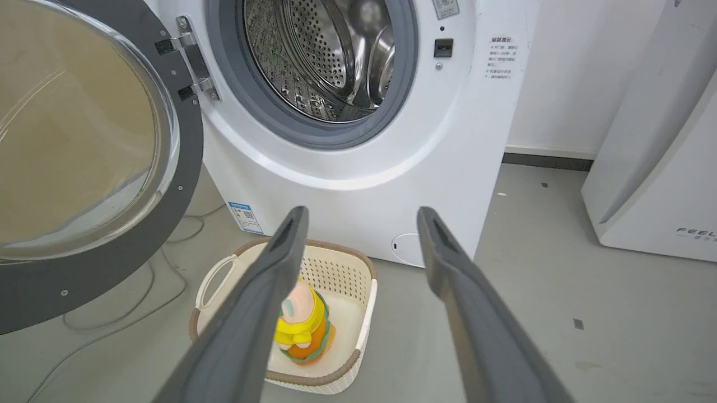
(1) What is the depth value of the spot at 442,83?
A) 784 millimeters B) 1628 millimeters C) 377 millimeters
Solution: C
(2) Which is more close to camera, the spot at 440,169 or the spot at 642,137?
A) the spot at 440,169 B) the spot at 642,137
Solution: A
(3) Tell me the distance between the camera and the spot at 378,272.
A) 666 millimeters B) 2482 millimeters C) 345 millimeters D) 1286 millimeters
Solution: A
